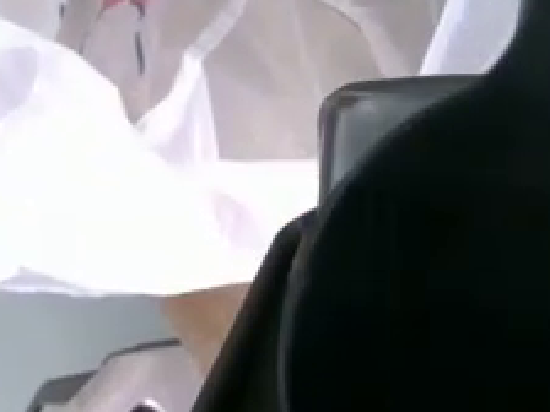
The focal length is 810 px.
[INFO] the point at column 35, row 89 camera depth: 22.3 cm
[INFO] the point at column 116, row 40 camera depth: 34.9 cm
[INFO] the point at column 92, row 268 camera depth: 22.7 cm
[INFO] the point at column 136, row 212 camera depth: 21.8 cm
[INFO] the point at column 207, row 1 camera depth: 33.2 cm
[INFO] the point at column 40, row 217 camera depth: 22.9 cm
[INFO] the point at column 92, row 268–the point at column 207, row 1 distance: 14.6 cm
